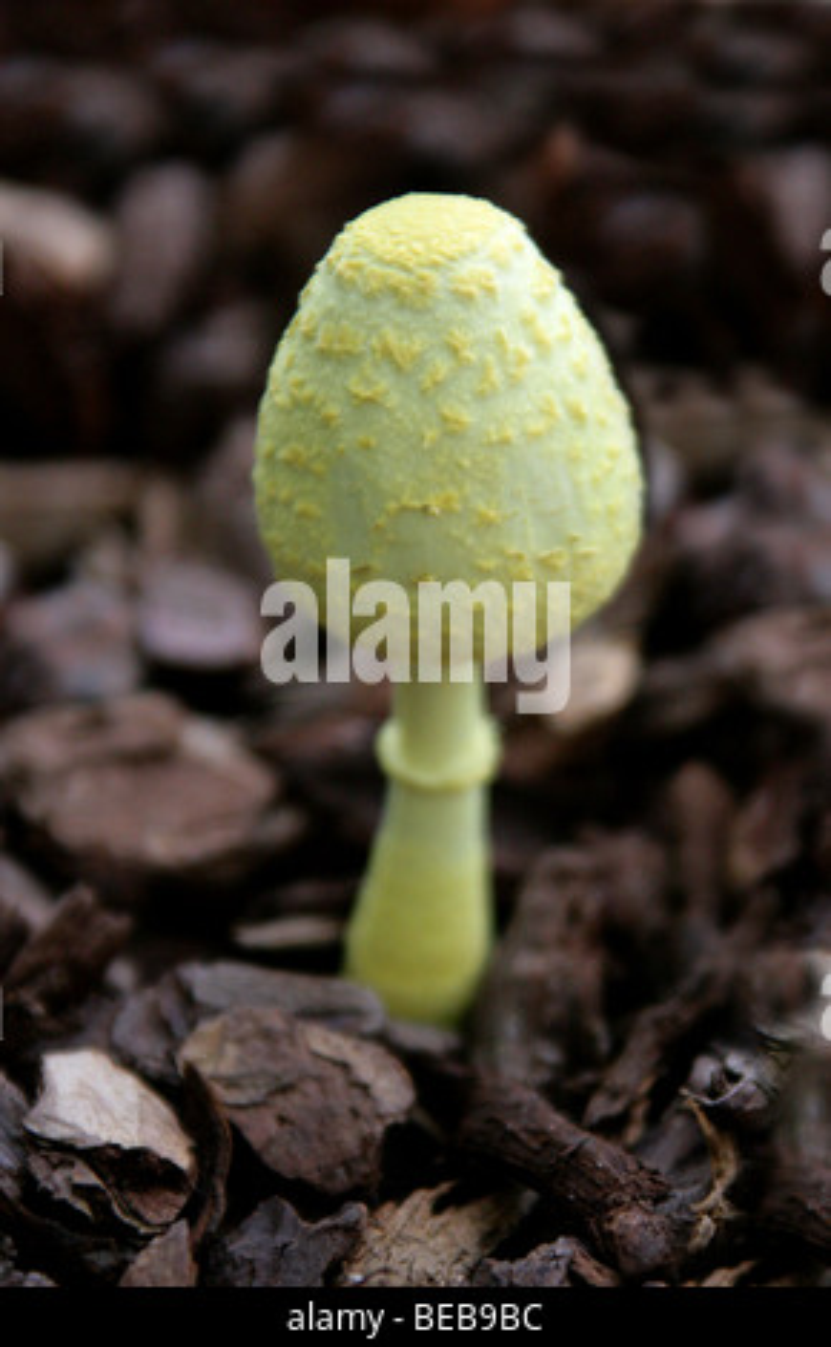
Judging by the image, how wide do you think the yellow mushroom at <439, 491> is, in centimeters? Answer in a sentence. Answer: The span of the yellow mushroom at <439, 491> from edge to edge is 3 centimeters.
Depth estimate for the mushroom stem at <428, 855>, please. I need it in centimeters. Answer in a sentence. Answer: In this image, the depth of the mushroom stem at <428, 855> is roughly 18 centimeters.
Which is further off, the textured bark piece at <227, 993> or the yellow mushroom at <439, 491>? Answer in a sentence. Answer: From the camera's viewpoint, the farther of the textured bark piece at <227, 993> and the yellow mushroom at <439, 491> is the textured bark piece.
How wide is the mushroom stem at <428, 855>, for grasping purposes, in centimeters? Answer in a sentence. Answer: The mushroom stem at <428, 855> measures 1 centimeter across.
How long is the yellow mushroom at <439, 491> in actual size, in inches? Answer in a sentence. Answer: The real-world length of the yellow mushroom at <439, 491> comes to approximately 2 inches.
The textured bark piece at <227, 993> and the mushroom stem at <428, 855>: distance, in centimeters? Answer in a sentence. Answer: From the textured bark piece at <227, 993> to the mushroom stem at <428, 855> it is 2 centimeters.
